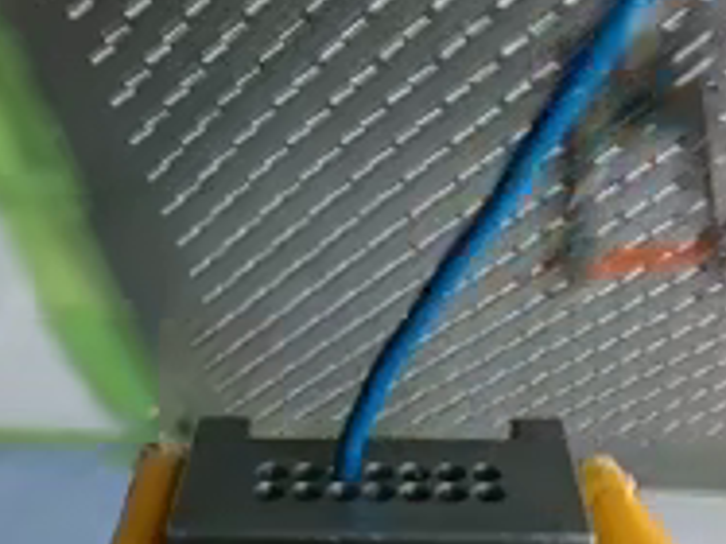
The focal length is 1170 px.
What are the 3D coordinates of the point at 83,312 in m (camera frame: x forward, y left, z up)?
(0.536, 0.128, -0.019)

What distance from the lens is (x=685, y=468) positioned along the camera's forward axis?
1.909 feet

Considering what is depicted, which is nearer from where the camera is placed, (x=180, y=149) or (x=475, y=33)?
(x=475, y=33)

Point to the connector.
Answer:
(374, 542)

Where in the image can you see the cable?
(518, 188)

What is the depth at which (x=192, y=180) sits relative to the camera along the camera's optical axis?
0.451 meters

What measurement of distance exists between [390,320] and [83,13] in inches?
7.55

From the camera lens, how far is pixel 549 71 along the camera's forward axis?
1.260 ft

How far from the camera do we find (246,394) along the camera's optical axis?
57.8 cm

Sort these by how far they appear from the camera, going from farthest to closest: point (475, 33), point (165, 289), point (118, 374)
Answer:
point (118, 374)
point (165, 289)
point (475, 33)

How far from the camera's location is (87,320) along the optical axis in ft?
1.777

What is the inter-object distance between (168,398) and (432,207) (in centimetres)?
21.0

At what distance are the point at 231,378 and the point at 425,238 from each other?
0.497 ft

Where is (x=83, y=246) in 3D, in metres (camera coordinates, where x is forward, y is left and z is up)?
(0.495, 0.118, 0.011)

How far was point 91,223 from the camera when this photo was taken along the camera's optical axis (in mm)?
482

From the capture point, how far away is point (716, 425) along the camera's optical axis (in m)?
0.545

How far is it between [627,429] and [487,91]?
228 mm

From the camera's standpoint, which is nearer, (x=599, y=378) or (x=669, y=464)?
(x=599, y=378)

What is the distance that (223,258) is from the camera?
1.600ft
